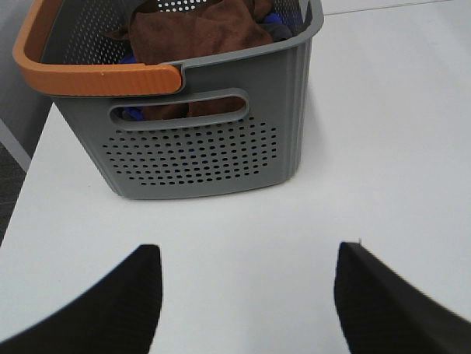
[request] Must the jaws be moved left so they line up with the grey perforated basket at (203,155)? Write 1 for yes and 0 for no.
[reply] 1
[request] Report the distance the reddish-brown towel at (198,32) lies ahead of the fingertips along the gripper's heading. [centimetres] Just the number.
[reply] 33.8
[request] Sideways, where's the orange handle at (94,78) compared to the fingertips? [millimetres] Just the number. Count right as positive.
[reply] -114
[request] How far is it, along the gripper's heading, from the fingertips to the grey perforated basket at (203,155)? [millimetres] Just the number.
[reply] 264
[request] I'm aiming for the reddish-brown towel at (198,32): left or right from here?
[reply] left
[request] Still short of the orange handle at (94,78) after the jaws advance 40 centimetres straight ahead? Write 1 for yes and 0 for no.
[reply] 0
